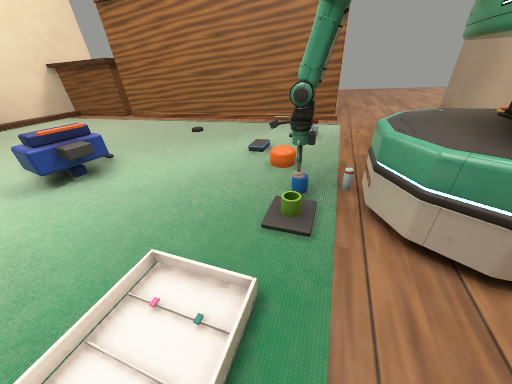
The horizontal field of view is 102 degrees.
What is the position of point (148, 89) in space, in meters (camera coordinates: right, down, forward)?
(-1.130, -1.077, 2.172)

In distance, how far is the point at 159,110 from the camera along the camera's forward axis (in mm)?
2256

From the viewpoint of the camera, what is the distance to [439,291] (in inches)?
16.09

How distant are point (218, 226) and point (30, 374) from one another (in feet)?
1.349

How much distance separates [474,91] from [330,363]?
82.94 inches

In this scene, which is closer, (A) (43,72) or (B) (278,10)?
(B) (278,10)

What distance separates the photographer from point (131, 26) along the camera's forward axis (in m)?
1.901

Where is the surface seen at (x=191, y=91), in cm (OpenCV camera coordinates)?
(-63.0, -98.2, 201.9)

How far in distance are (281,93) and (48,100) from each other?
9.213 feet

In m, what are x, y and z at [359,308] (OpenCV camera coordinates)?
(0.195, 0.219, 0.389)

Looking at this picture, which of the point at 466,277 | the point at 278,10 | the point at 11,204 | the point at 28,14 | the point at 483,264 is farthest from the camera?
the point at 28,14

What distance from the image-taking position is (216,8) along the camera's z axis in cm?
160.5

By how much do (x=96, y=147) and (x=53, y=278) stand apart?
70.6cm

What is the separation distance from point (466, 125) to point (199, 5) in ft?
6.492

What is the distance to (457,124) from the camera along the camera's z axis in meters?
0.520

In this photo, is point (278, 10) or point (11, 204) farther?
point (278, 10)

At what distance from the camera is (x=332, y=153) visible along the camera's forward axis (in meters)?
1.060

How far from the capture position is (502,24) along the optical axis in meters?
0.340

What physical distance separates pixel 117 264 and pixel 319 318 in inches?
18.80

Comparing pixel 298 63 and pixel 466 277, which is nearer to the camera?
pixel 466 277

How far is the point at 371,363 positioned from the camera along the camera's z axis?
0.317 m

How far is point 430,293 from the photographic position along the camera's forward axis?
0.406 metres

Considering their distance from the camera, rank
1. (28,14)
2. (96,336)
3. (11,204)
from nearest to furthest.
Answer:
(96,336)
(11,204)
(28,14)
